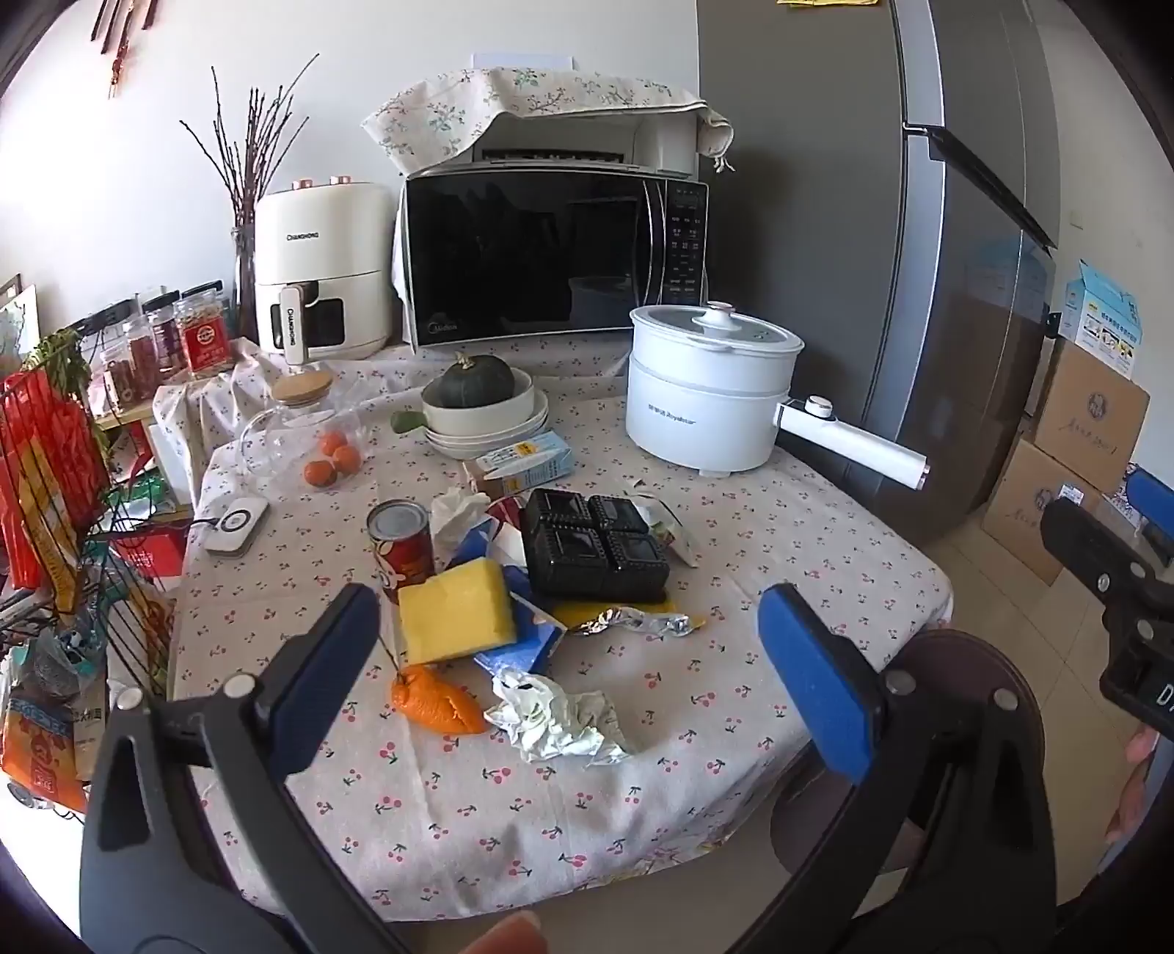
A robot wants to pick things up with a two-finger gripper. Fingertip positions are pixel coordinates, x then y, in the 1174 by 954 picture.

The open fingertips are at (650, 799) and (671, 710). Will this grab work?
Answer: No

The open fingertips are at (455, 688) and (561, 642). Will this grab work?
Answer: No

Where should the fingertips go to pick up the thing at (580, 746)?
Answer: [[556, 676], [560, 763]]

